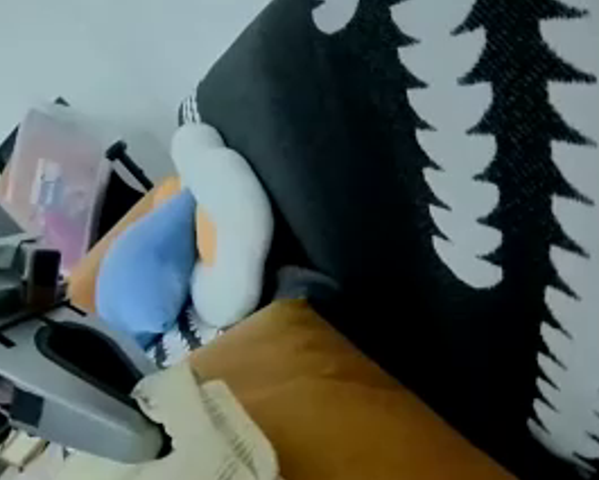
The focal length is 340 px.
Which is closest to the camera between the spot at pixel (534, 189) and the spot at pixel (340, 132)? the spot at pixel (534, 189)
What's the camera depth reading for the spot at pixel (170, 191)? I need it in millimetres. 835 mm
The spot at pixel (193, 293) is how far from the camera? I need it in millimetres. 508 mm
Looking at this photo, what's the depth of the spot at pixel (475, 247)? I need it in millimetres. 153 mm
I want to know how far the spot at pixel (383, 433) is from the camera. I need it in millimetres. 143 mm
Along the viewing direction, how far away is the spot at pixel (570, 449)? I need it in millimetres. 128 mm
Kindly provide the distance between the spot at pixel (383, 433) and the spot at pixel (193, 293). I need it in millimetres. 419 mm
